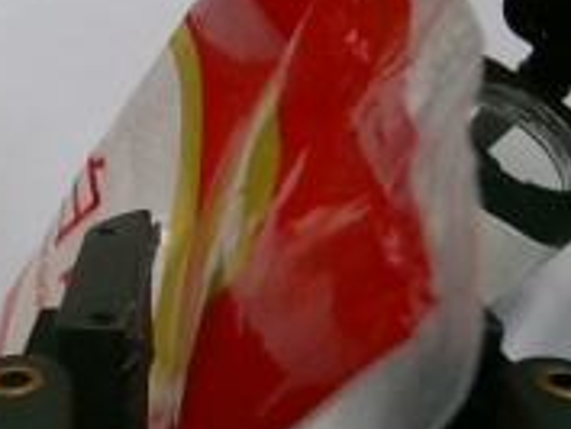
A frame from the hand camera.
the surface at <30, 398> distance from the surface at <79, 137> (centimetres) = 25.1
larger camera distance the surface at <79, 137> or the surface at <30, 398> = surface at <79, 137>
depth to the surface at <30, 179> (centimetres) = 28.0
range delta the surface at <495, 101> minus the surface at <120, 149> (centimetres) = 17.2
